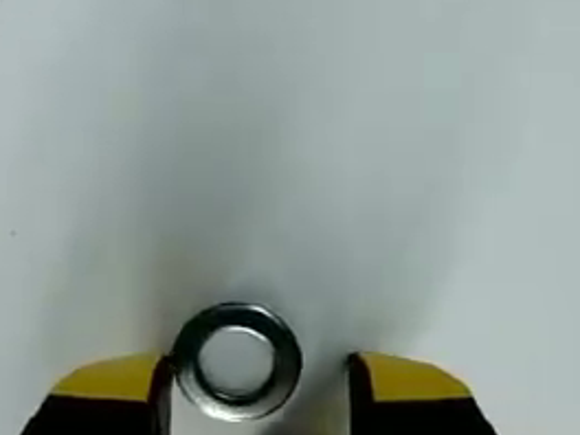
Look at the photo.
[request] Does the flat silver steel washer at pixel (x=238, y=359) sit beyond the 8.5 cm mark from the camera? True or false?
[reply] true
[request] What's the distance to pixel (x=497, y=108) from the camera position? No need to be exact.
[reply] I'd say 14 cm.
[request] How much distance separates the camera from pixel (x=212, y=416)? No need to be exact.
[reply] Roughly 13 cm from the viewpoint.
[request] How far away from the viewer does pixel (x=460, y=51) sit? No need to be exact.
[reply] I'd say 14 cm.
